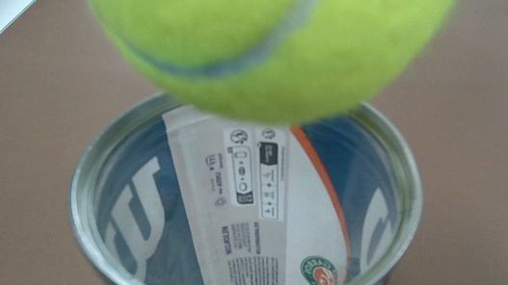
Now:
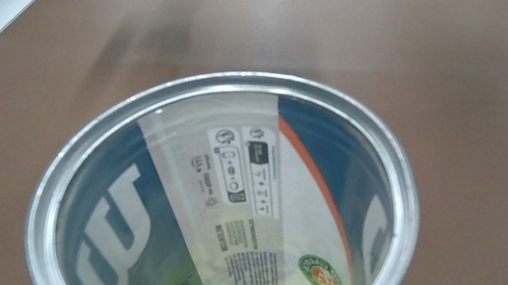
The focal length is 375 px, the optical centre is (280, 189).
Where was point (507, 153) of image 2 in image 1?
[503, 161]
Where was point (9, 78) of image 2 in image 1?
[1, 87]
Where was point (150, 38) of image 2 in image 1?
hidden
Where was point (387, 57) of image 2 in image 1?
hidden
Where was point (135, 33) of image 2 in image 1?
hidden
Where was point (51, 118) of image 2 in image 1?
[44, 128]
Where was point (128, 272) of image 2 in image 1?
moved
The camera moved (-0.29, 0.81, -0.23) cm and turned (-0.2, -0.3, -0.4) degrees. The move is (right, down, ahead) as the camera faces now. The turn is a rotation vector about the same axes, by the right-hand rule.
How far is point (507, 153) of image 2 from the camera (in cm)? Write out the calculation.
Same point in image 1: (503, 161)
Lens distortion: small
Corrected for the turn = (503, 161) rotated by (0.2, 0.3, 0.4) degrees = (506, 161)
Parallax in y = 161 − 153 = 8 px, too small to triangulate
Depth ≈ 37.5 cm
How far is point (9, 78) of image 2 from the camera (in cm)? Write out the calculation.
Same point in image 1: (1, 87)
Lens distortion: small
Corrected for the turn = (1, 87) rotated by (0.2, 0.3, 0.4) degrees = (4, 84)
Parallax in y = 84 − 78 = 6 px, too small to triangulate
Depth ≈ 44.8 cm
